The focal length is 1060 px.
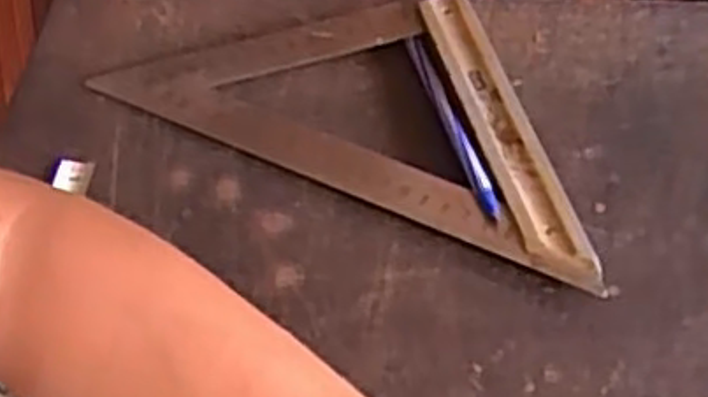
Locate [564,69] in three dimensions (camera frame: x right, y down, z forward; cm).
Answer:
(10.3, -6.3, 52.0)

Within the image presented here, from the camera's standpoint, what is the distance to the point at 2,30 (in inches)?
55.69

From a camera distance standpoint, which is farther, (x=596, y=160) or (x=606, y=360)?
(x=596, y=160)

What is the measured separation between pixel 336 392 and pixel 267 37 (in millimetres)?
234

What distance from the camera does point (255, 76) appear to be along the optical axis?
0.51 meters

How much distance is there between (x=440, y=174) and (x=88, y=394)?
0.18m

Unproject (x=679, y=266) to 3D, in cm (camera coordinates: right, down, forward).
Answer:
(13.6, 2.8, 44.3)

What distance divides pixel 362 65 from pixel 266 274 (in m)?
0.13

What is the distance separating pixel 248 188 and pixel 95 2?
15.8 centimetres

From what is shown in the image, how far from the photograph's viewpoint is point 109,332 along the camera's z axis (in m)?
0.35

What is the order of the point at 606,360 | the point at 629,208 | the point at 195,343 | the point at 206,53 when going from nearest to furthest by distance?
the point at 195,343, the point at 606,360, the point at 629,208, the point at 206,53

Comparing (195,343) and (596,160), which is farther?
(596,160)

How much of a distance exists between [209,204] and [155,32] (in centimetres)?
12.0

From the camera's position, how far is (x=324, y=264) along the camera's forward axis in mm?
447

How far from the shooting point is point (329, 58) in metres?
0.52

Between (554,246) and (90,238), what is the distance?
18.8cm

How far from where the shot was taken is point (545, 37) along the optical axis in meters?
0.53

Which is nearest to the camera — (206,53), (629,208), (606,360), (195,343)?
(195,343)

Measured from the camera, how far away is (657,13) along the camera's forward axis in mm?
541

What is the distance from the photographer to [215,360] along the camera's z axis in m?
0.34

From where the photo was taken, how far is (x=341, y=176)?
1.543ft

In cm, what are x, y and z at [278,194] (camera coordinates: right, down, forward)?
(-3.4, -0.2, 47.0)

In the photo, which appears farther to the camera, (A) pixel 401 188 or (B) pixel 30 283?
(A) pixel 401 188
